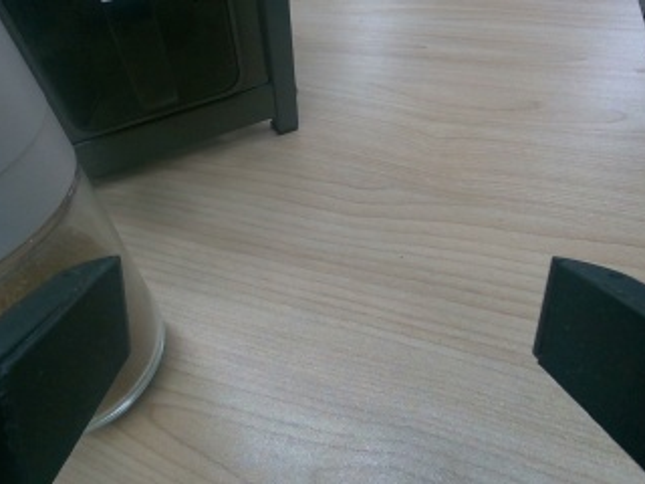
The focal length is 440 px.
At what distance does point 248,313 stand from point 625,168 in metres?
0.126

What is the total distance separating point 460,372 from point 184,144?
110mm

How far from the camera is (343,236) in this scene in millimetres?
128

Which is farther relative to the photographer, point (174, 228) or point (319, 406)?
point (174, 228)

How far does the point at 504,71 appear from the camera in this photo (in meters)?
0.188

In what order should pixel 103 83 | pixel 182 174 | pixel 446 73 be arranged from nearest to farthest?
pixel 103 83
pixel 182 174
pixel 446 73

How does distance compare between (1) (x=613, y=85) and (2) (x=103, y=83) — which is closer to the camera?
(2) (x=103, y=83)

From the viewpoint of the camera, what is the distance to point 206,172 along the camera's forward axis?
0.493 ft

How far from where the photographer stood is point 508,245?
0.409 ft

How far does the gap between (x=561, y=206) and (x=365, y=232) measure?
0.058 meters

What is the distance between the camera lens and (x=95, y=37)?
107mm

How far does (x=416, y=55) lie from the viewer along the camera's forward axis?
20.0cm

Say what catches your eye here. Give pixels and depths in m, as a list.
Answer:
- dark five-sided tray [168, 81]: 0.114 m

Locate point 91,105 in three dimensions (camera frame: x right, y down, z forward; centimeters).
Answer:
(-6.7, -3.9, 12.1)

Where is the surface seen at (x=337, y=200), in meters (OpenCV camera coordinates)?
(0.005, -0.013, 0.138)

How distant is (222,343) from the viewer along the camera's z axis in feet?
0.347

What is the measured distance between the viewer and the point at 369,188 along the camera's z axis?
0.142 m

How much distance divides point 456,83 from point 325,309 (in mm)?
121
